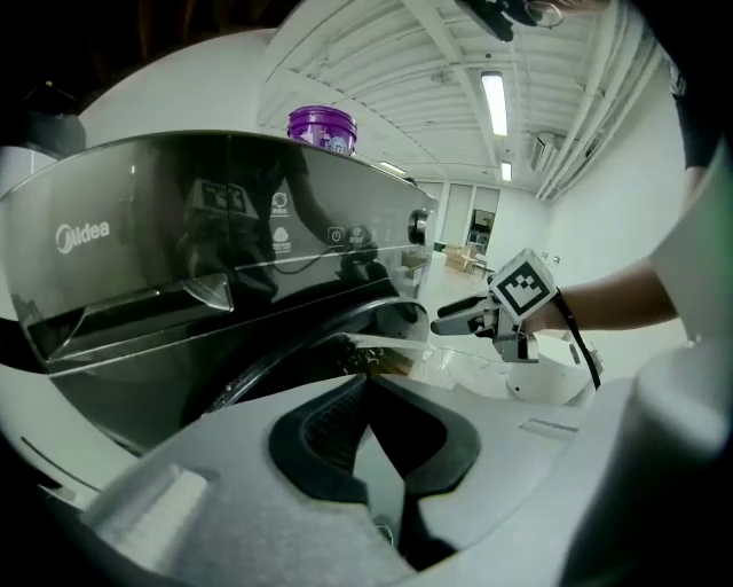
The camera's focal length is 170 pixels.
Question: Using depth, how far is point (422, 392) from point (395, 150) (centimeters)?
Answer: Around 492.6 cm, point to point.

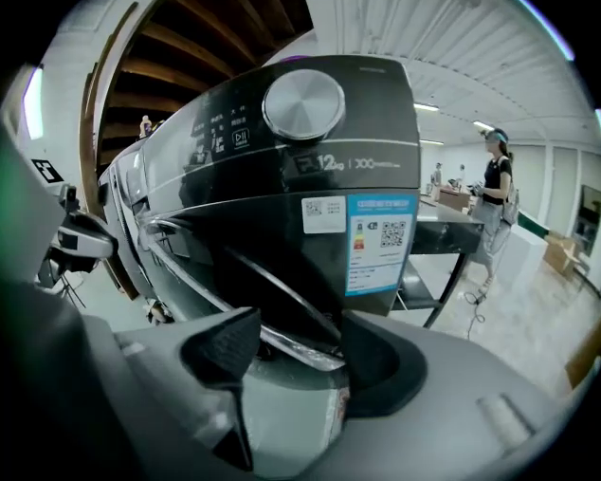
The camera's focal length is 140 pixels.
Question: Using depth, how far is point (419, 151) from point (218, 353) (centimeters)?
Answer: Around 19.4 cm, point to point.

